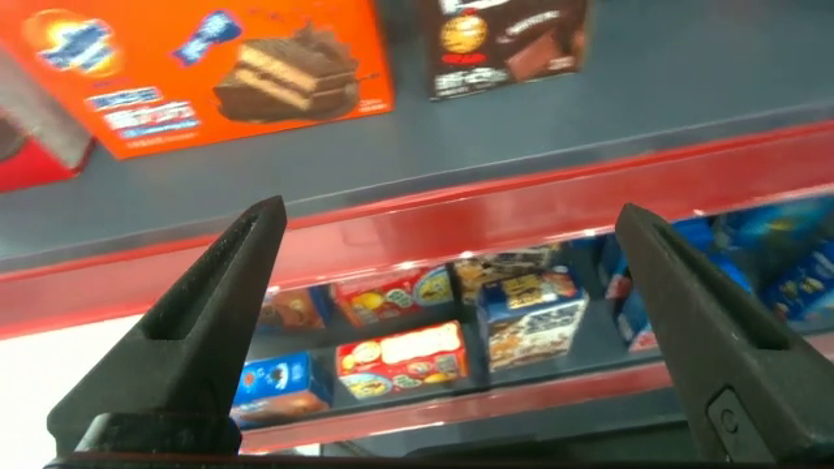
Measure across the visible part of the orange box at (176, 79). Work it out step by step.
Physical span ≈ 18.3 cm
Opposite edges: (35, 79), (390, 79)
Span in pixels = 390 - 35 = 355 px
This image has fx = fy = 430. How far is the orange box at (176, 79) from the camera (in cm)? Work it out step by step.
Distance from the camera = focal length × physical span / span in pixels = 430 × 18.3 / 355 = 22.2 cm
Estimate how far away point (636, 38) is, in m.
0.26
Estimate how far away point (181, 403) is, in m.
0.07
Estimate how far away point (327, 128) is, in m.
0.25
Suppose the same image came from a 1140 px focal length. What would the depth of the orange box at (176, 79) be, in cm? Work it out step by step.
Distance from the camera = focal length × physical span / span in pixels = 1140 × 18.3 / 355 = 58.8 cm
